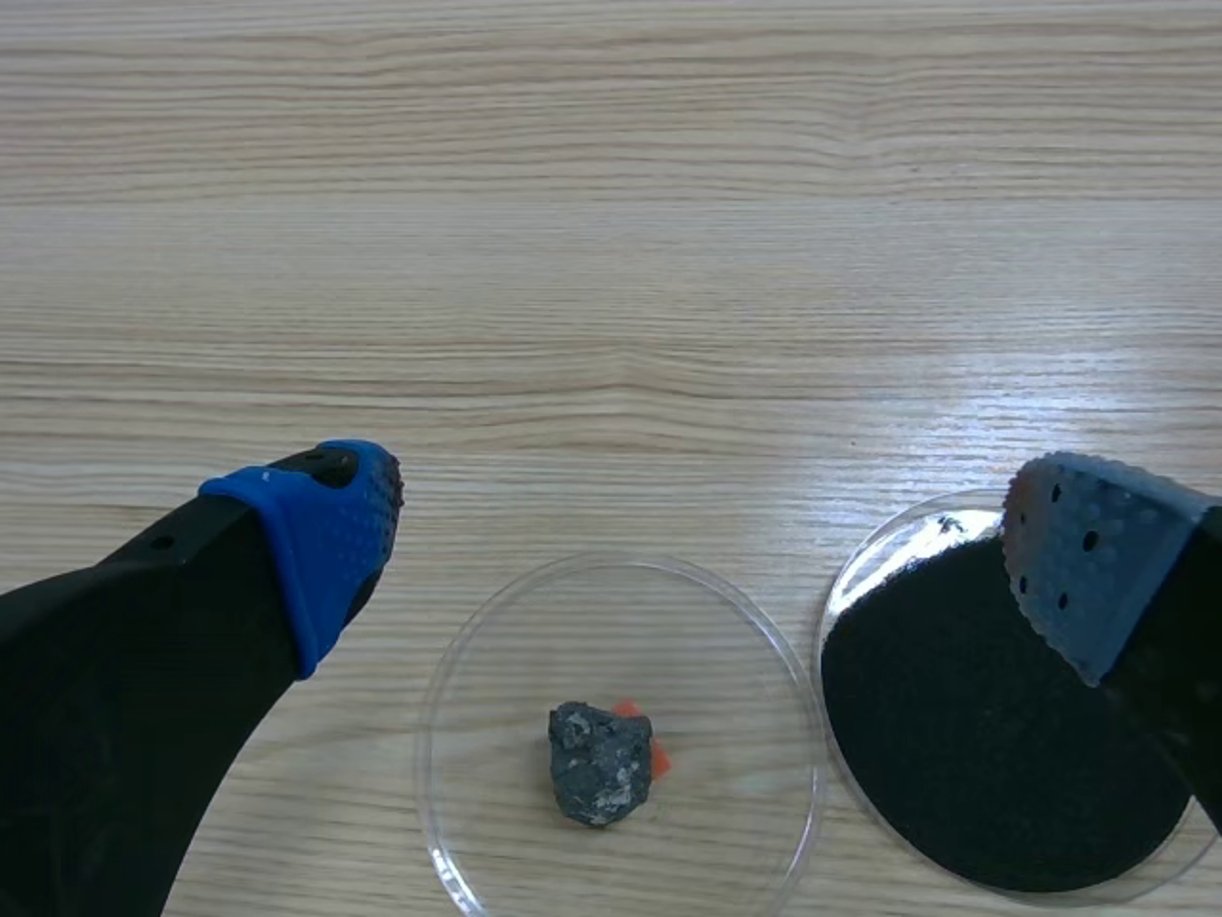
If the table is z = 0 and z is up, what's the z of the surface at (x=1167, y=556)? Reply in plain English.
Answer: The surface at (x=1167, y=556) is 4.5 inches above the table.
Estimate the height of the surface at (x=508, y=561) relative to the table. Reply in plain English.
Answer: Measured up from the table, the surface at (x=508, y=561) is at 0.0 inches.
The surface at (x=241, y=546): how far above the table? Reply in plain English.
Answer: The surface at (x=241, y=546) is 4.5 inches above the table.
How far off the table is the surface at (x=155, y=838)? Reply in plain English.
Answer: Relative to the table, the height of the surface at (x=155, y=838) is 4.6 inches.
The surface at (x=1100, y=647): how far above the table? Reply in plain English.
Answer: Measured up from the table, the surface at (x=1100, y=647) is at 4.0 inches.
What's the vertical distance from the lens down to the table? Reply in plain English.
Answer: The camera is 7.6 inches above the table.
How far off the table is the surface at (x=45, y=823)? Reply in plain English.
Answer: The surface at (x=45, y=823) is 5.1 inches above the table.
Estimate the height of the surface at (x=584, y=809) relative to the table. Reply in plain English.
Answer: Relative to the table, the height of the surface at (x=584, y=809) is 0.6 inches.
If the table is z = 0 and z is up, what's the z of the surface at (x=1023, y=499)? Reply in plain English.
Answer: Relative to the table, the height of the surface at (x=1023, y=499) is 3.6 inches.
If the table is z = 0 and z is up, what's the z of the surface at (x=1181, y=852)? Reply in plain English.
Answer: Relative to the table, the height of the surface at (x=1181, y=852) is 0.0 inches.
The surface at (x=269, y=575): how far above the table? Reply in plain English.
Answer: Relative to the table, the height of the surface at (x=269, y=575) is 4.2 inches.
